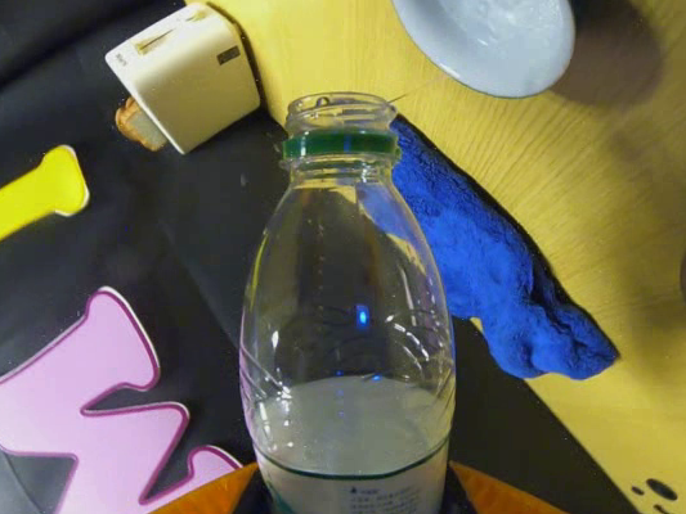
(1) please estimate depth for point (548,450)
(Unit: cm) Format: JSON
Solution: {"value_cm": 41.5}
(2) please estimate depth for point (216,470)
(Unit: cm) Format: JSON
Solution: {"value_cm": 37.3}
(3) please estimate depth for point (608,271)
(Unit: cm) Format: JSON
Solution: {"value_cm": 21.7}
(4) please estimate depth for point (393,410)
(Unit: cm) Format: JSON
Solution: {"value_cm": 9.5}
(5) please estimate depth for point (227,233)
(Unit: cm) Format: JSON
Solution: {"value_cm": 52.8}
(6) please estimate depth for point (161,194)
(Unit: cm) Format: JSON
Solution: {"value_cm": 54.8}
